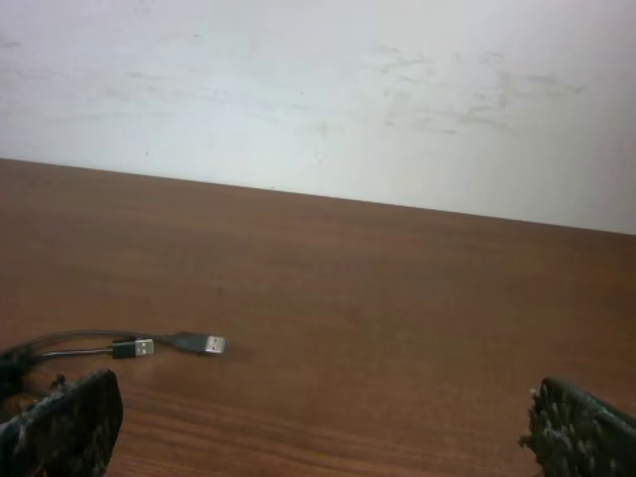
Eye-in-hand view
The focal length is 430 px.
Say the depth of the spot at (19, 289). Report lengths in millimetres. 404
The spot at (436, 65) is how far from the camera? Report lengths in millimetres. 532
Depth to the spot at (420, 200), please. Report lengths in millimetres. 619
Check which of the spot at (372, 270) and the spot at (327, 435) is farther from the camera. spot at (372, 270)
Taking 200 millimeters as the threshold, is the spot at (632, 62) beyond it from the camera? yes
